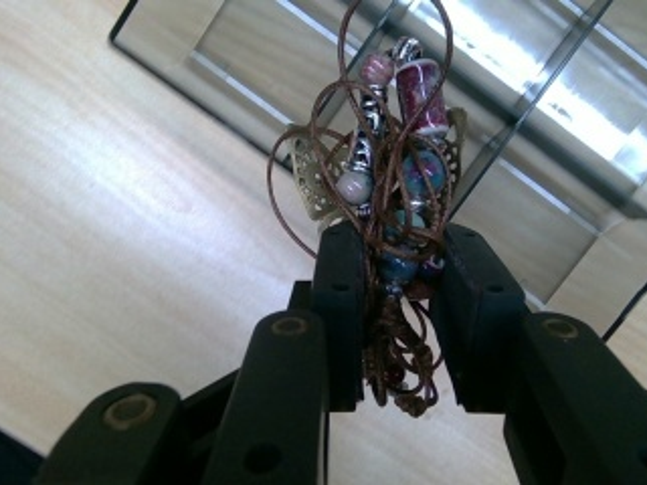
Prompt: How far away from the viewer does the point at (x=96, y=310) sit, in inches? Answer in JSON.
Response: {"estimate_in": 7.9}

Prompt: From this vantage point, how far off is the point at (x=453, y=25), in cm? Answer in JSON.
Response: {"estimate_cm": 16.8}

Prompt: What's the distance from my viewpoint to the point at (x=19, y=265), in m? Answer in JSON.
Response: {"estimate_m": 0.201}

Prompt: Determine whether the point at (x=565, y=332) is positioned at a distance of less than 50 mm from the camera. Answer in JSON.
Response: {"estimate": false}

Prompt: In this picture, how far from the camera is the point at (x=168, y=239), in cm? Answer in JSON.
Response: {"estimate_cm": 19.2}

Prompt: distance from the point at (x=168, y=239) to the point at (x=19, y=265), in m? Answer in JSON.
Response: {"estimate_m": 0.067}

